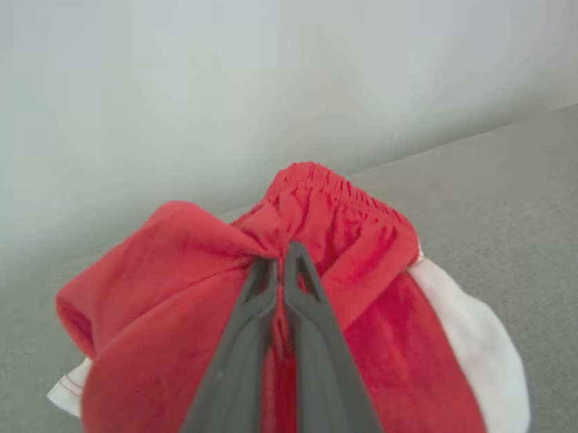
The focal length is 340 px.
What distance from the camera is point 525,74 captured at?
46.8 cm

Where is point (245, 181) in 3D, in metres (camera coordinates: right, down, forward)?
(-0.058, -0.046, 0.443)

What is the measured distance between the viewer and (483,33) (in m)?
0.391

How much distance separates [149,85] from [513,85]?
483mm

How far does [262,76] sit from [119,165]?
181mm

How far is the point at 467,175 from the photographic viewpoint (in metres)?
0.368

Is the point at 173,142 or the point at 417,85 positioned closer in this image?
the point at 173,142

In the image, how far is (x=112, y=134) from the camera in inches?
13.04

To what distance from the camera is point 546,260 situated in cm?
29.0

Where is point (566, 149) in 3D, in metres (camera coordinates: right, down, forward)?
(0.323, -0.078, 0.394)

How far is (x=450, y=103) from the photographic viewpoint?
0.463 metres

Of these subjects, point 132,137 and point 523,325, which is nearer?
point 523,325

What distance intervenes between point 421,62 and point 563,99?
1.070 feet

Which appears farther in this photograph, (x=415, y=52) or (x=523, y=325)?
(x=415, y=52)

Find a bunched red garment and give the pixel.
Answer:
(366, 214)

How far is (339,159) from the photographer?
0.472 meters

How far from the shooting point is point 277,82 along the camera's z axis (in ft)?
1.147

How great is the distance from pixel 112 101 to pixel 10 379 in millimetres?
248
